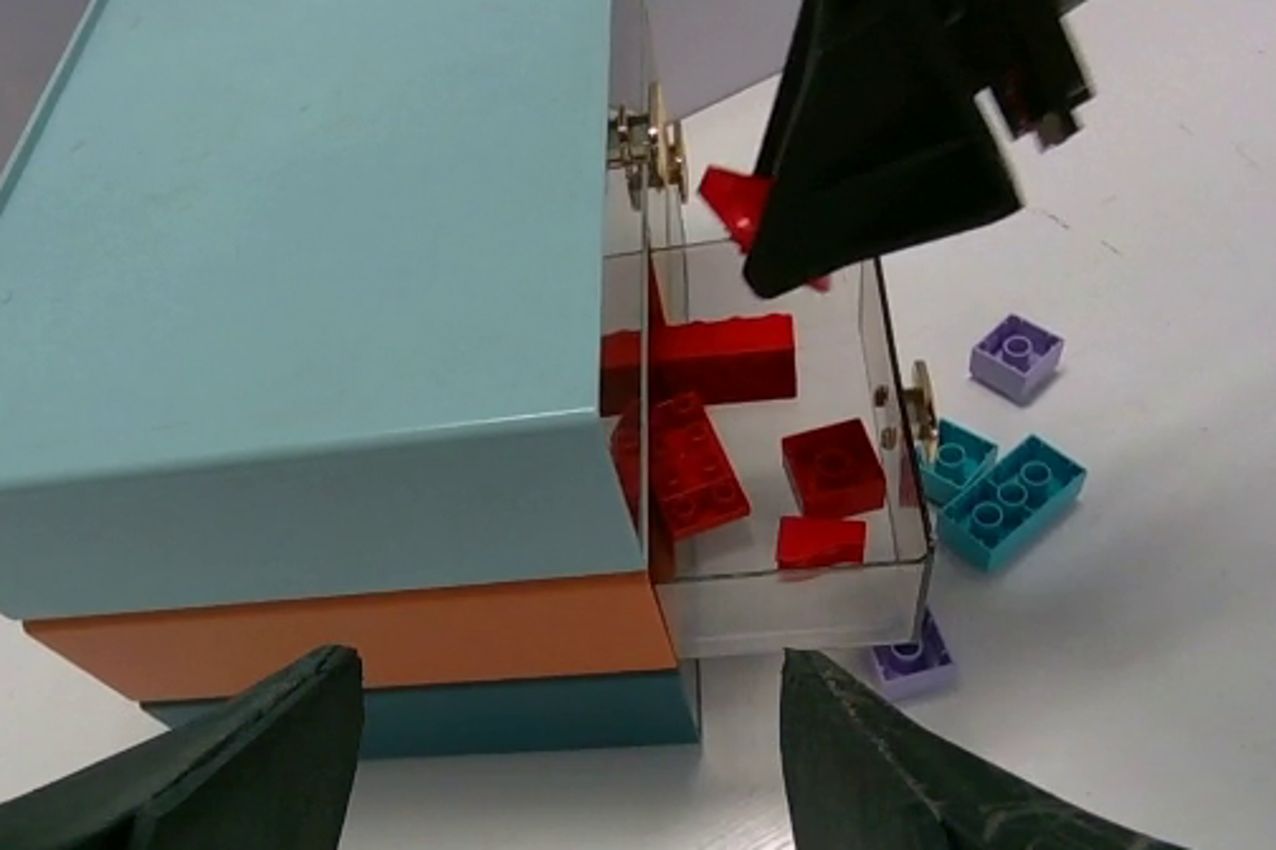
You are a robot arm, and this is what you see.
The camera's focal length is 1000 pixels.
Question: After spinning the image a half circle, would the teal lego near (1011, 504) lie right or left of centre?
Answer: Left.

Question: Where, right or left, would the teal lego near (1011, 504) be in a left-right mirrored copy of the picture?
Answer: Left.

